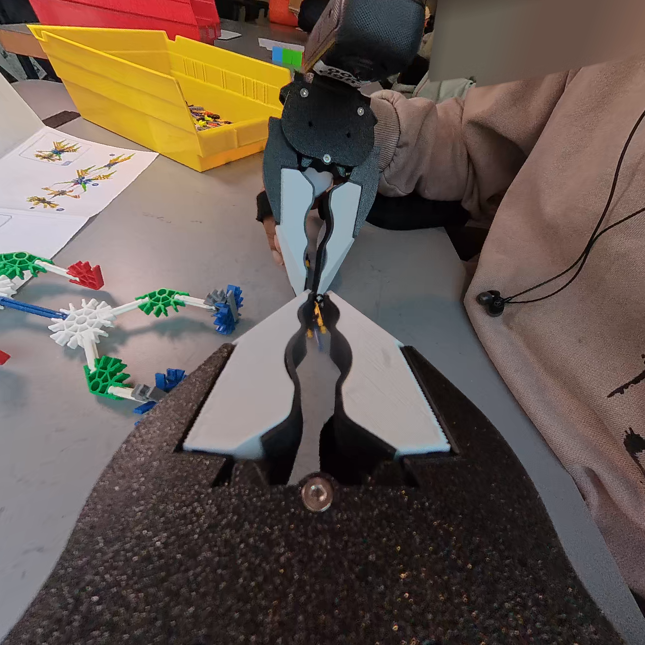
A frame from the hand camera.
> Give me the depth of the spot at (x=415, y=321). (Unit: centimeters)
25.3 centimeters or so.
> how far between the spot at (x=415, y=321) and the spot at (x=201, y=147)
(Unit: centimeters)
I get 34.2 centimeters.
> Give the depth of the spot at (x=567, y=229) relative to the camera. (Unit: centimeters)
Approximately 20.5 centimeters.
> Which is the more distant of the spot at (x=201, y=147) and the spot at (x=636, y=353)?
I think the spot at (x=201, y=147).
> the depth at the spot at (x=198, y=339) in centimeters?
20.9 centimeters, roughly.
> How far is the spot at (x=10, y=73) from me, looking through this camera in centimeters?
The spot at (x=10, y=73) sits about 209.6 centimeters away.
> Distance of the spot at (x=246, y=91) from the lens in centimeters?
It's roughly 46.9 centimeters from the lens.
> Distance, the spot at (x=636, y=353) to the spot at (x=10, y=73) in centimeters?
378.3 centimeters
